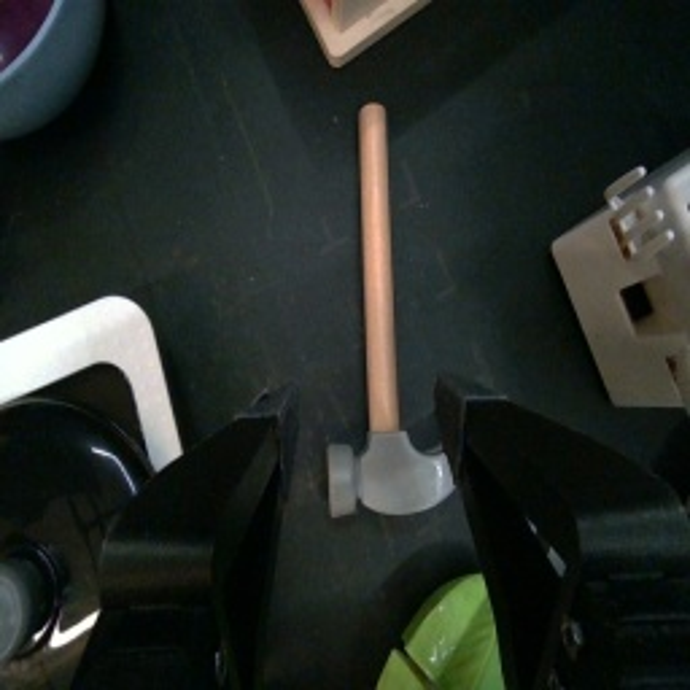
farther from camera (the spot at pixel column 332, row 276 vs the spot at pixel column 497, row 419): The spot at pixel column 332, row 276.
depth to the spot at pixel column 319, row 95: 0.24 m.
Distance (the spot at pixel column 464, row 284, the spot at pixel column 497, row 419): 0.13 m.
